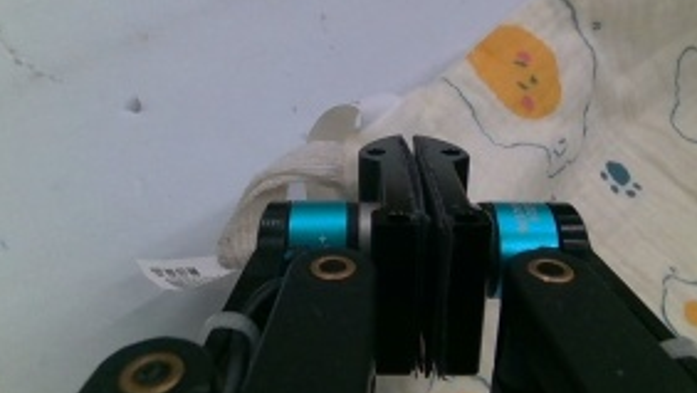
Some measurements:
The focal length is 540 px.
| pixel x=384, y=3 depth estimate (inches) | 9.1 |
| pixel x=159, y=238 depth estimate (inches) | 6.3 |
| pixel x=245, y=290 depth estimate (inches) | 3.2 |
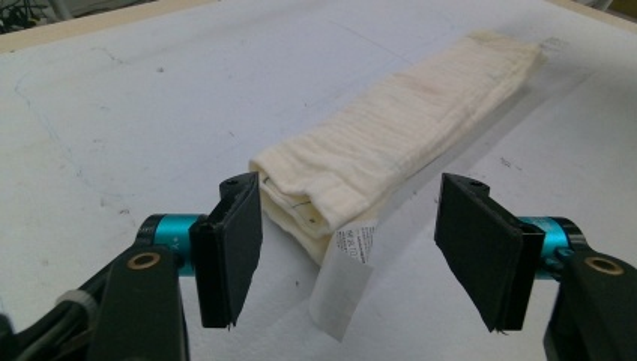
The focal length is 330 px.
| pixel x=517, y=133 depth estimate (inches) | 10.4 |
| pixel x=205, y=271 depth estimate (inches) | 2.8 |
| pixel x=579, y=161 depth estimate (inches) | 9.8 |
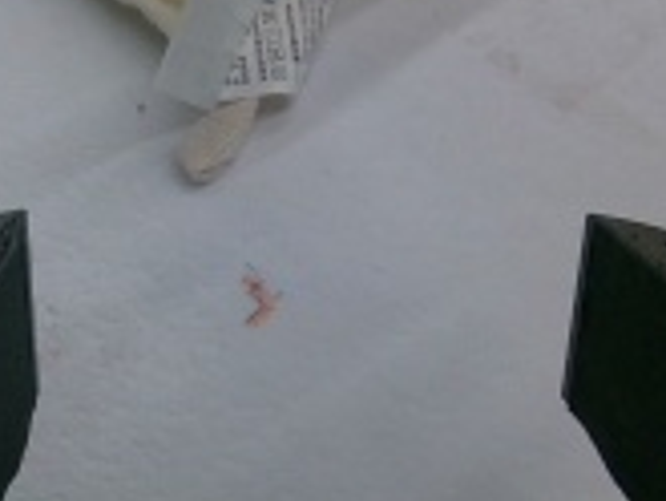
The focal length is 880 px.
| pixel x=651, y=373 depth estimate (inches) | 3.6 |
| pixel x=381, y=486 depth estimate (inches) | 5.8 |
| pixel x=631, y=462 depth estimate (inches) | 3.7 |
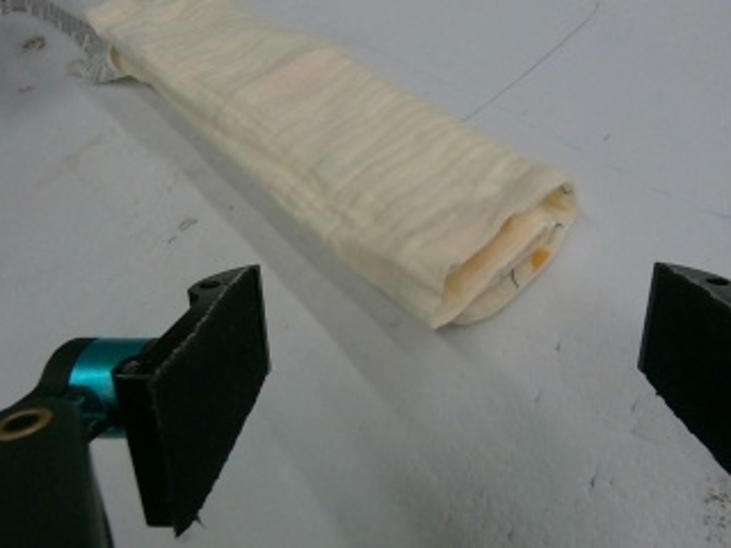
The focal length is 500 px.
| pixel x=55, y=361 depth estimate (inches) | 3.1 |
| pixel x=202, y=110 depth estimate (inches) | 8.8 |
| pixel x=672, y=106 depth estimate (inches) | 8.0 |
